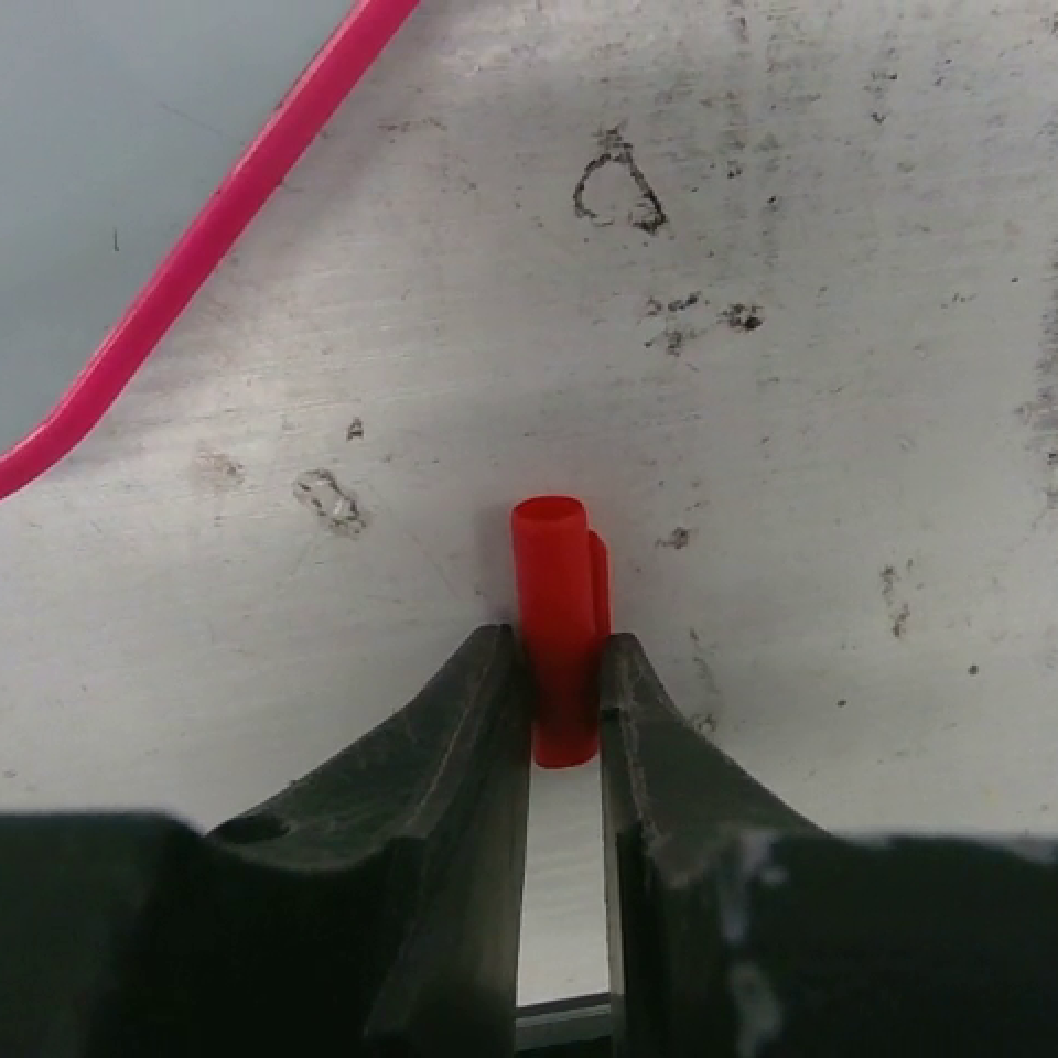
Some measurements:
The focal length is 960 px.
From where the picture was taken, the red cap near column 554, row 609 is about 139mm away.
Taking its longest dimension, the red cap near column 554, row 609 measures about 43mm.
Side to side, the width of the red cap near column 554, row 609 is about 14mm.
